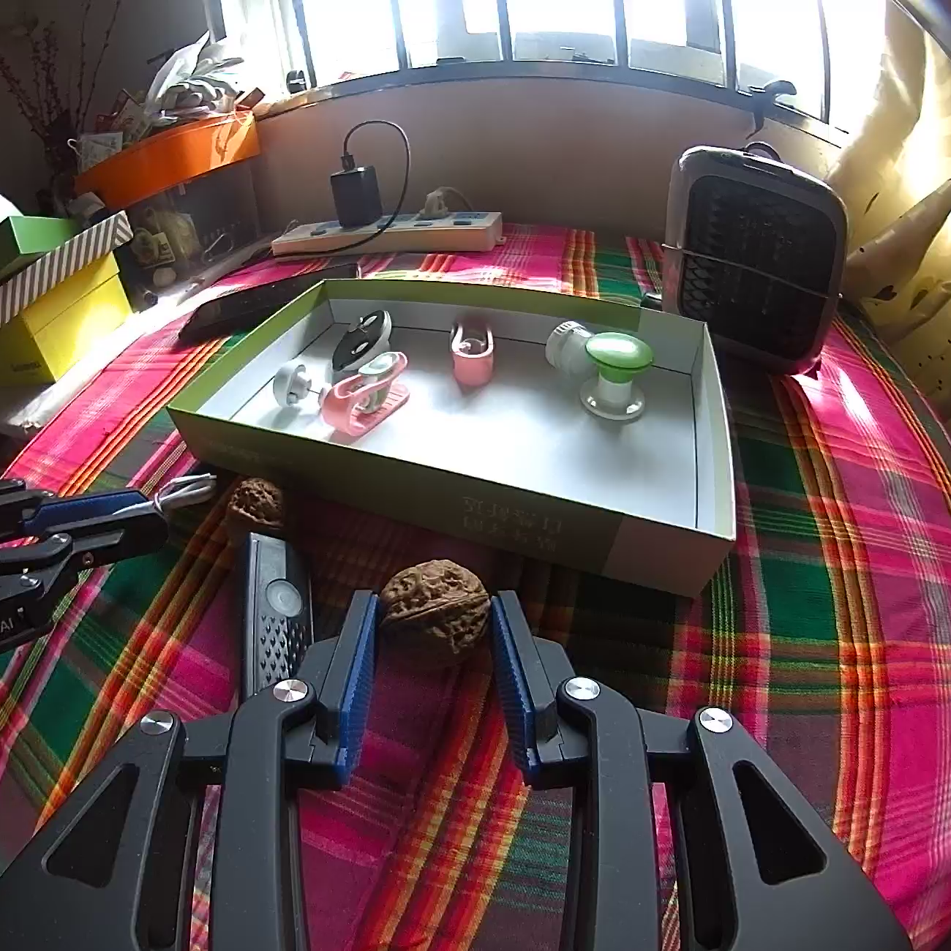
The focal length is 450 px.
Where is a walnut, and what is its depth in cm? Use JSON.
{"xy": [434, 606], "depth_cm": 10.7}
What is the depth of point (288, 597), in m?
0.135
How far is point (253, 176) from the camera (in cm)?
53.6
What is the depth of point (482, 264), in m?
0.362
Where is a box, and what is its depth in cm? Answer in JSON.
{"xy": [508, 464], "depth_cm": 18.9}
